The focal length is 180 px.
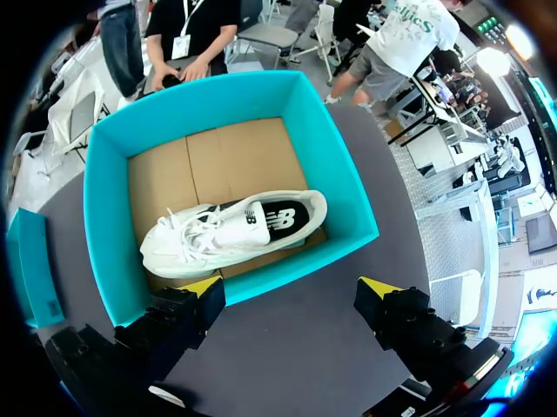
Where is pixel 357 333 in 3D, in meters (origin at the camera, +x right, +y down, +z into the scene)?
(0.153, 0.277, 0.339)

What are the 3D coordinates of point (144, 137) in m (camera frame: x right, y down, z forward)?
(-0.271, -0.140, 0.234)

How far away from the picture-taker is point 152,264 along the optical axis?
0.655 feet

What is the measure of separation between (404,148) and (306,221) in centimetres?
205.4

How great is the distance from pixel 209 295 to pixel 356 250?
0.343m

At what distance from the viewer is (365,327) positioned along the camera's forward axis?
13.64 inches

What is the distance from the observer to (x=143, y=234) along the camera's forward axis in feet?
0.823

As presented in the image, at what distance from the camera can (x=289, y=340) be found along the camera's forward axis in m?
0.297

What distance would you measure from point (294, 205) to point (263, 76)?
0.222 m

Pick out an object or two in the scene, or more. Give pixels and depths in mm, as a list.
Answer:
- white trainer [231,229]: 212 mm

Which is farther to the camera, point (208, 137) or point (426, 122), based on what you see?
point (426, 122)

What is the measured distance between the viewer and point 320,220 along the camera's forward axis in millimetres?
230

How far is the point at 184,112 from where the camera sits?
0.237m

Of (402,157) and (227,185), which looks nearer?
(227,185)

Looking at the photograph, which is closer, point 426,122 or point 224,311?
point 224,311

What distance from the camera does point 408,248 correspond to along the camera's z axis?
1.403 ft

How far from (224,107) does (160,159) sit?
15.9 centimetres

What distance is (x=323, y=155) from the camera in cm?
28.5
